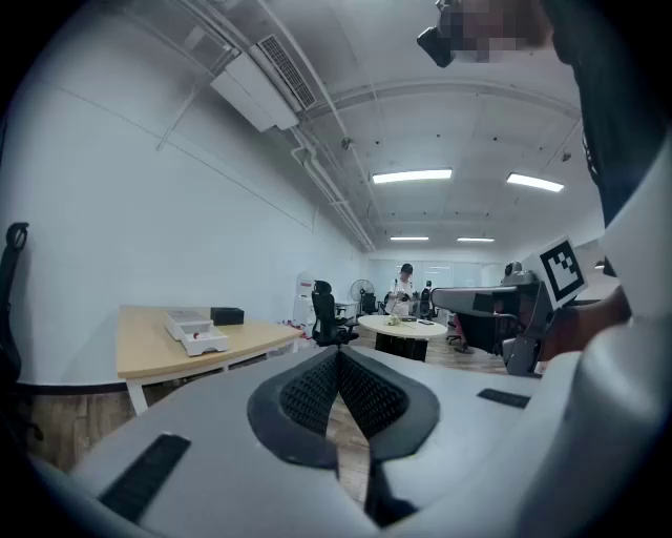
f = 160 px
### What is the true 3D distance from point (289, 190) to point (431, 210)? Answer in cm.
418.7

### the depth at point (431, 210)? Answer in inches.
169.8

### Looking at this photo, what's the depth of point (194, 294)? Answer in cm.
114.5

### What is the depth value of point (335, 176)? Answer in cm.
275.2

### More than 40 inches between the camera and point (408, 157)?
Yes.

